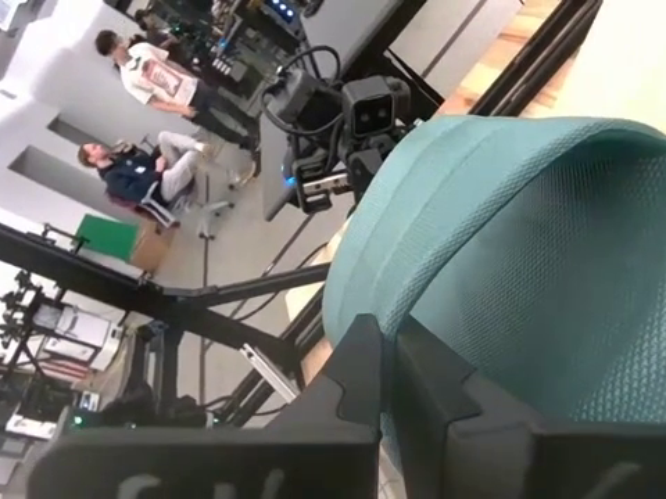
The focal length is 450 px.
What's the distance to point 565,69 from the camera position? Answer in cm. Roughly 58.4 centimetres.
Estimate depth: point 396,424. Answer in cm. I'd estimate 9.1 centimetres.
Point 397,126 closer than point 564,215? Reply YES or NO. NO
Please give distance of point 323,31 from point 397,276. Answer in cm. About 105.6 centimetres.
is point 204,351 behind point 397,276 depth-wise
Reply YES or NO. YES
